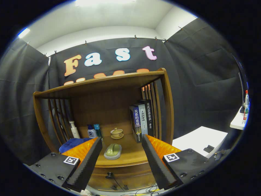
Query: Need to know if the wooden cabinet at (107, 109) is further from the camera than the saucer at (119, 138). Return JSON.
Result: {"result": true}
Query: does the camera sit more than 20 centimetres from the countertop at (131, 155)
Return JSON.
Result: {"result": true}
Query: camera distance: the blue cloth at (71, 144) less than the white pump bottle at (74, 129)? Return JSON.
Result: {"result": true}
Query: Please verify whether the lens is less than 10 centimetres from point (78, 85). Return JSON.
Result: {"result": false}
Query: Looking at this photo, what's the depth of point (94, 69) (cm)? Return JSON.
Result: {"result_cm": 100.6}
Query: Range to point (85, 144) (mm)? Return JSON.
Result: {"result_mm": 98}
